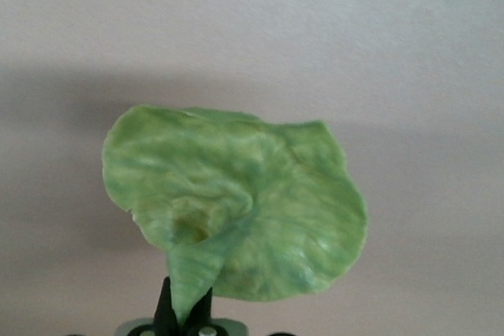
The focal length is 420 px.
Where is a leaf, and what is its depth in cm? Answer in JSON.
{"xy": [240, 209], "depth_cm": 14.9}
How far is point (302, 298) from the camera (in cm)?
26.6
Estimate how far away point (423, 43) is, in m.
0.229
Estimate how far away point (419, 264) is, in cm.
25.9
